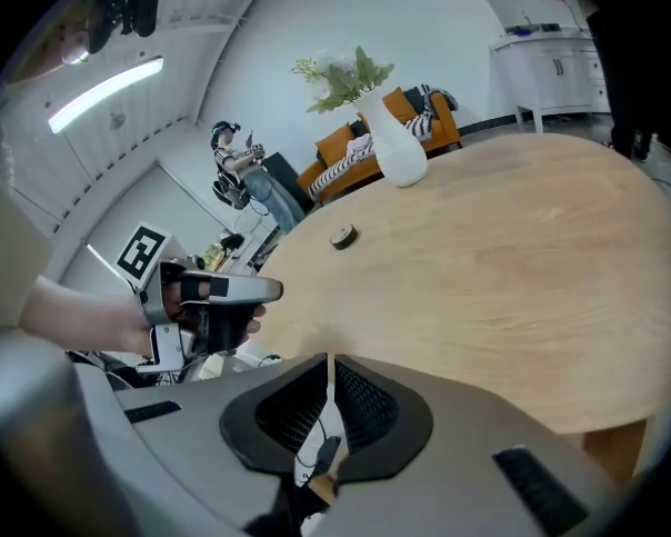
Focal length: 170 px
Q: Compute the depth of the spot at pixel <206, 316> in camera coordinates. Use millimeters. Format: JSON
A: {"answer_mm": 166}
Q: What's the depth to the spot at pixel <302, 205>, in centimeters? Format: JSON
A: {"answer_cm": 243.0}
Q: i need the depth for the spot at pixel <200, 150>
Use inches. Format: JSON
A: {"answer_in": 78.5}
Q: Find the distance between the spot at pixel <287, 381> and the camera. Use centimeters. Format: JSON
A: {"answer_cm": 6.7}
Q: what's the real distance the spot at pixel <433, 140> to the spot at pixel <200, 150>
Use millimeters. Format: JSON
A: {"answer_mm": 3292}
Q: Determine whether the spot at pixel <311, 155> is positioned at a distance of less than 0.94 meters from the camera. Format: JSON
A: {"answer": false}
